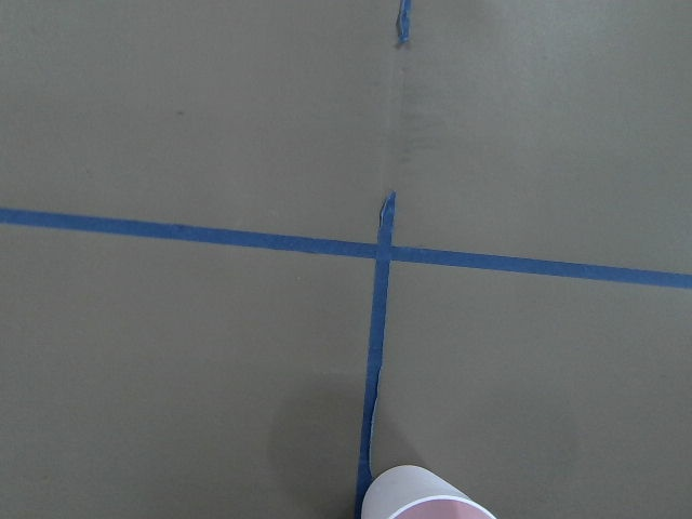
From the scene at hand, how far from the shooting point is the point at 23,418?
0.312m

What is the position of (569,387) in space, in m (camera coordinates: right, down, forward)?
(0.152, 0.086, 0.342)

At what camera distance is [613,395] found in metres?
0.343

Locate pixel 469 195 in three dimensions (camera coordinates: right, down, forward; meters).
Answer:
(0.085, -0.046, 0.346)

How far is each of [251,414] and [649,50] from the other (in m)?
0.383

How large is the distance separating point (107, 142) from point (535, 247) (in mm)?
297

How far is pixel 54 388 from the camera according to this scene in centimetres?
31.5

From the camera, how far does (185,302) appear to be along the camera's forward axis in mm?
325

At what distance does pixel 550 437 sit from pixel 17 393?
346 mm

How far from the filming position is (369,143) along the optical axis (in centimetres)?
34.4

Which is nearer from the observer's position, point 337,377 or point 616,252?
point 337,377

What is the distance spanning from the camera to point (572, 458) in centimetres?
33.8

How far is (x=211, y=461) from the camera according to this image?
319mm

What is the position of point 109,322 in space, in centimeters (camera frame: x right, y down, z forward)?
(-15.1, 3.9, 32.1)

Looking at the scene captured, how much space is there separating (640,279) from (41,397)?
406 mm

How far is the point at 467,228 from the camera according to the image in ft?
1.130

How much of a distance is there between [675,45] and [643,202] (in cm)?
12.3

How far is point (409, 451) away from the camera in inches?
12.97

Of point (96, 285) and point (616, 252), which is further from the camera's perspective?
point (616, 252)

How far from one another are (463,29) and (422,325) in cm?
21.1
